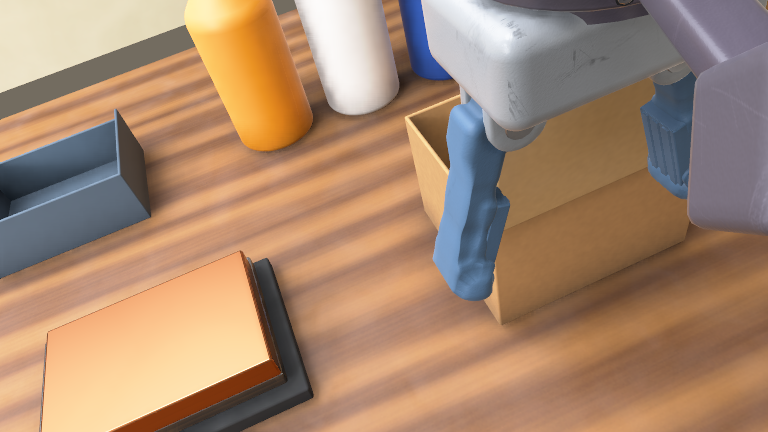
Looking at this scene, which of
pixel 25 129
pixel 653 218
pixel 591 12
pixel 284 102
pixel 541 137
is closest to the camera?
pixel 591 12

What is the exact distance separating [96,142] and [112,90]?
172 millimetres

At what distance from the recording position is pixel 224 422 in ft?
1.226

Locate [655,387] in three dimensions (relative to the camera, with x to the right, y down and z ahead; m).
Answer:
(0.164, 0.104, 0.347)

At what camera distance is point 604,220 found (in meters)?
0.361

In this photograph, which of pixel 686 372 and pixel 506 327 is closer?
pixel 686 372

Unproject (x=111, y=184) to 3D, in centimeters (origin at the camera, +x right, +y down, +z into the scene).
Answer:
(-24.5, -2.8, 51.8)

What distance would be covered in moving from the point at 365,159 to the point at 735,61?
481mm

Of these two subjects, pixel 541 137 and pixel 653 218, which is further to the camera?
pixel 653 218

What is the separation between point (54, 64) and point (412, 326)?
292.7 centimetres

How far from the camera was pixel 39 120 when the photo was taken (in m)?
0.735

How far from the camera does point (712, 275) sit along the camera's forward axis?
15.41 inches

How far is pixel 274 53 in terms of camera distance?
1.720ft

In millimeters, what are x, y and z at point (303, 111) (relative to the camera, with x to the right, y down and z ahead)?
(-81, -105, 581)

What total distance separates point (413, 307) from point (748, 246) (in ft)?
0.781

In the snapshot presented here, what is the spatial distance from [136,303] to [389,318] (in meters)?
0.184

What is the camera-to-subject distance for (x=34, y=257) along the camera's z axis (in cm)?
53.6

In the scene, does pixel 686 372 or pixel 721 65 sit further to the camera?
pixel 686 372

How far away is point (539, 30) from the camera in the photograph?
0.392 ft

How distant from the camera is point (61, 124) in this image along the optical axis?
71.6 cm

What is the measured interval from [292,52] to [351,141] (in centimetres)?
21.5

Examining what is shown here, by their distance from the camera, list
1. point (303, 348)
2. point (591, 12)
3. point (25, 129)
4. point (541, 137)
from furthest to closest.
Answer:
point (25, 129) → point (303, 348) → point (541, 137) → point (591, 12)

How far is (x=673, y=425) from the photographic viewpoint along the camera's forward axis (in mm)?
331
